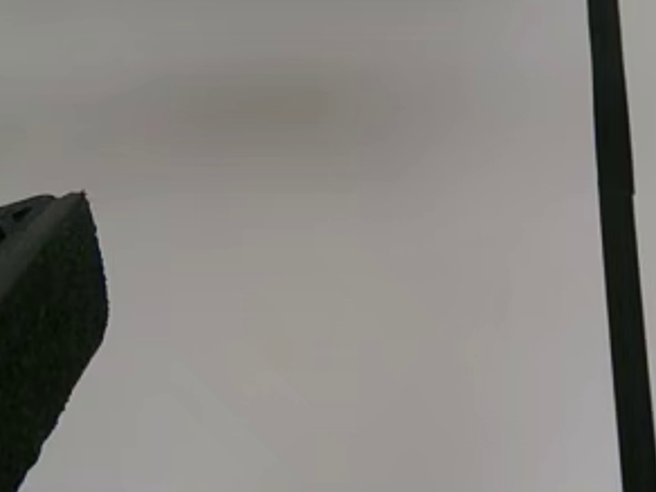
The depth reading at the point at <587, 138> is 47 centimeters.
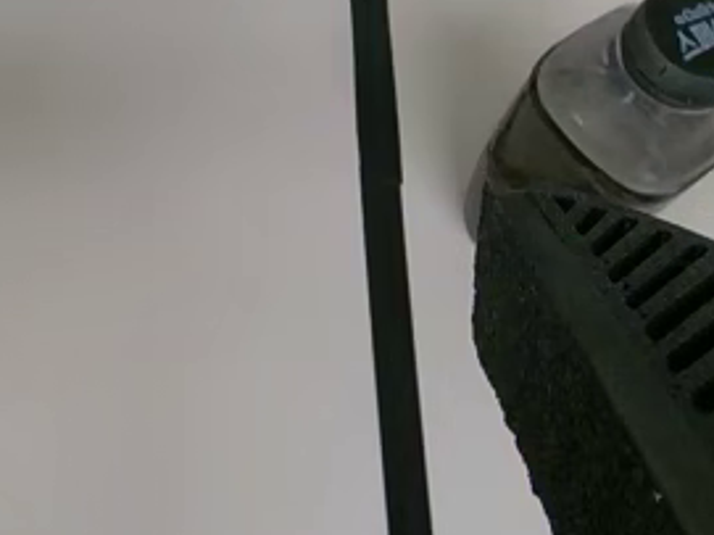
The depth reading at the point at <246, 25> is 49 centimeters.
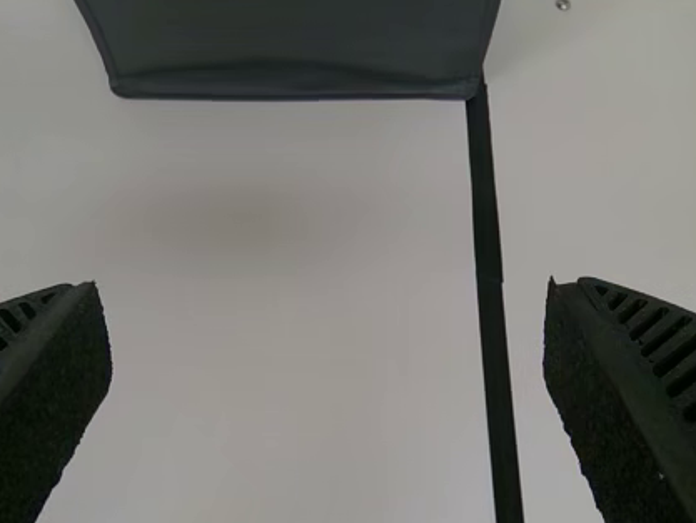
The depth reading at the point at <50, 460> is 10 centimeters.
